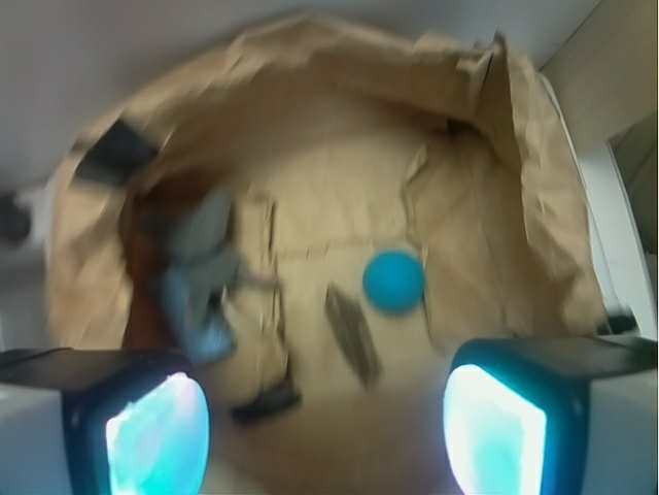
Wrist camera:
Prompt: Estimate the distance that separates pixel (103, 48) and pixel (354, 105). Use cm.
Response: 16 cm

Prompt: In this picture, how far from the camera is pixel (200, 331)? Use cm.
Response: 22 cm

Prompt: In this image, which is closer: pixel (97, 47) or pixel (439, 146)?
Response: pixel (97, 47)

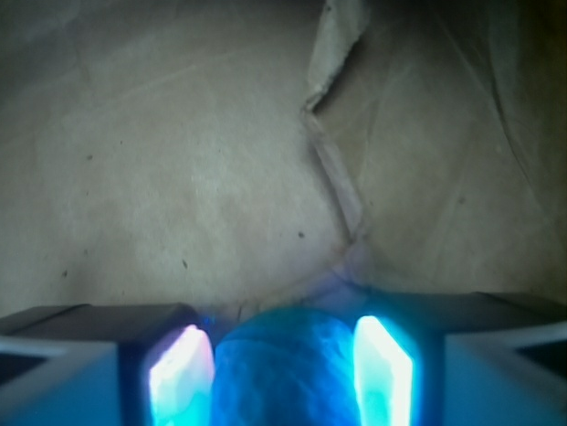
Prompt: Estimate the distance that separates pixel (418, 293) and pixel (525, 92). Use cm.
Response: 6 cm

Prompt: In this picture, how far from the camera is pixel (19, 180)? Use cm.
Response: 7 cm

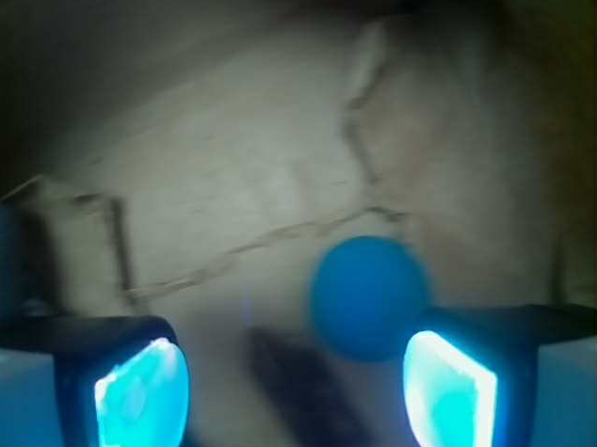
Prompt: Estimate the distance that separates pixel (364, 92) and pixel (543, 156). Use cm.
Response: 8 cm

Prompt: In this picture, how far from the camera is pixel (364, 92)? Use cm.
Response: 12 cm

